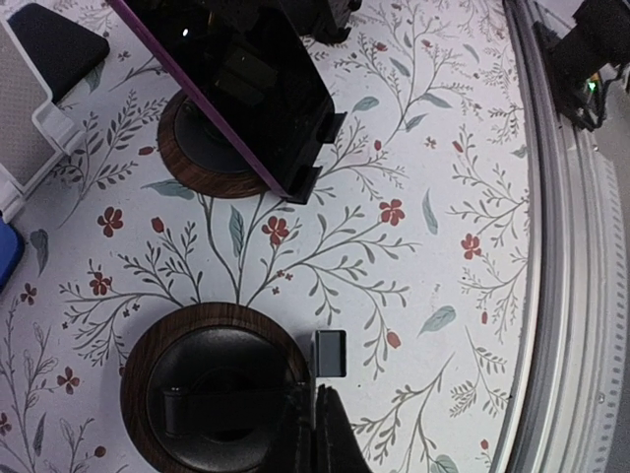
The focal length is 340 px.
dist the phone stand near (212, 399) to the small grey lip near (330, 353)? (in centimetres) 6.4
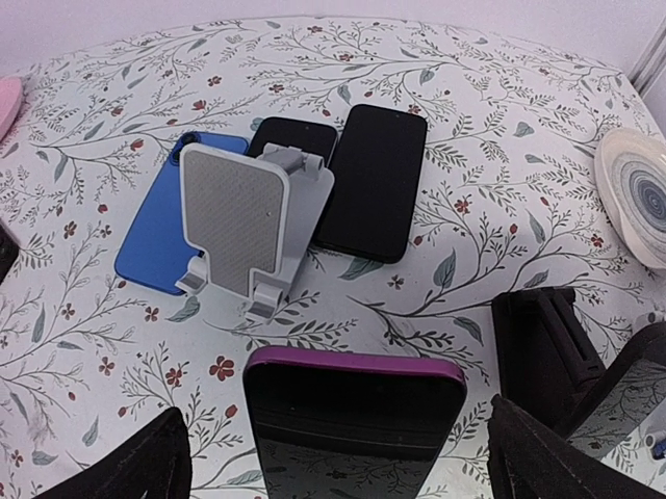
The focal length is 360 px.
dist the blue phone near (147, 244) to the white stand near (245, 222)? (in centimetres) 11.9
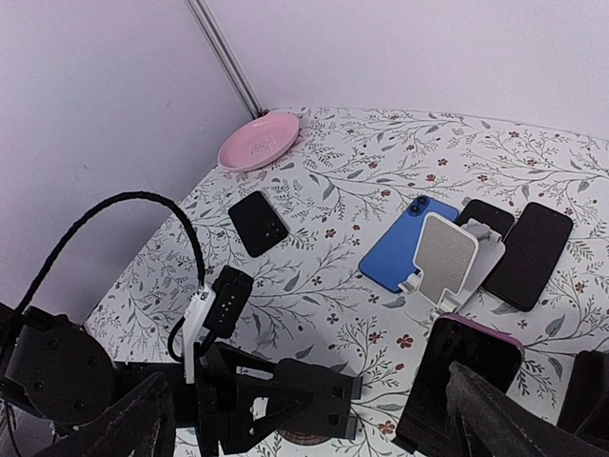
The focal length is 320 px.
dist the counter near (333, 181) to the spot at (474, 437)? (in centimetres) 49.1
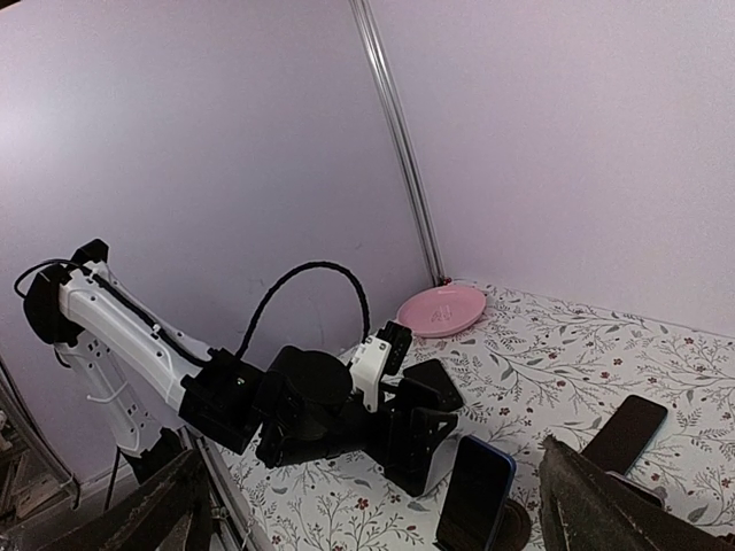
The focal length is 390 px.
dist the spot at (272, 209) to the phone stand near (513, 526)? (in centimetres) 69.6
